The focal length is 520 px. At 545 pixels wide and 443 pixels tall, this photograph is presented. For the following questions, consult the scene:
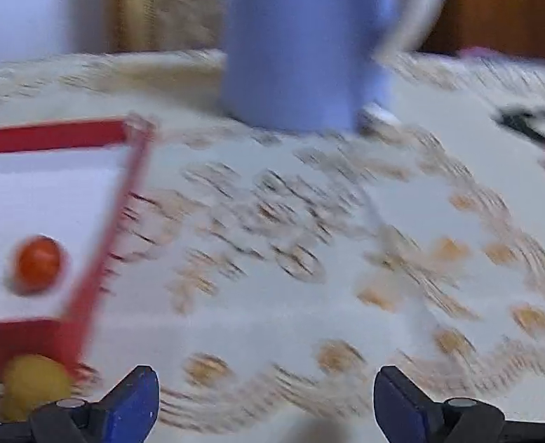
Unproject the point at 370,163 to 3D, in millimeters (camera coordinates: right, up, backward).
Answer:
(67, 40, -356)

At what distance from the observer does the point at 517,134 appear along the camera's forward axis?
426 mm

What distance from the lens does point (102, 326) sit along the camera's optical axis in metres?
0.215

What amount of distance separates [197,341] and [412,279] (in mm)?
106

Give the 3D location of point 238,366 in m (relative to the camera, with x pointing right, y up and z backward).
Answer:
(-0.013, -0.056, -0.197)

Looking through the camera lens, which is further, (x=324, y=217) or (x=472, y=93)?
(x=472, y=93)

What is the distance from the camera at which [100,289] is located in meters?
0.224

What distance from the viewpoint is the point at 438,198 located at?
1.037 ft

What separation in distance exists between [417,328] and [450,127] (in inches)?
10.35

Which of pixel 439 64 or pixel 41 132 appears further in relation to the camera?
pixel 439 64

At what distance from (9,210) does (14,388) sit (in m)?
0.167

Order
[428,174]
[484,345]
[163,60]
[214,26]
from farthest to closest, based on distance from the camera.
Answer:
[214,26], [163,60], [428,174], [484,345]

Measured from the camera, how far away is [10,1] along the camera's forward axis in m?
0.820

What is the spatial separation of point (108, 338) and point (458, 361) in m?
0.145

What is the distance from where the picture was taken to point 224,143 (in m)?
0.382

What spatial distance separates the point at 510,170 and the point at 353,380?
240 millimetres

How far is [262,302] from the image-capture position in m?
0.230

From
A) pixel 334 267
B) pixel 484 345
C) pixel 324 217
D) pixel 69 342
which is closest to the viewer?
pixel 69 342

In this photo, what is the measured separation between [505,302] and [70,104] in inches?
16.11

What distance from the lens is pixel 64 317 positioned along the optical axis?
0.171 meters

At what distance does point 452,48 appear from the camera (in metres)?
0.949

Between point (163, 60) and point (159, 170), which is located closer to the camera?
point (159, 170)

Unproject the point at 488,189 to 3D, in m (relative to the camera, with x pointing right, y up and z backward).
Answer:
(0.144, 0.023, -0.330)
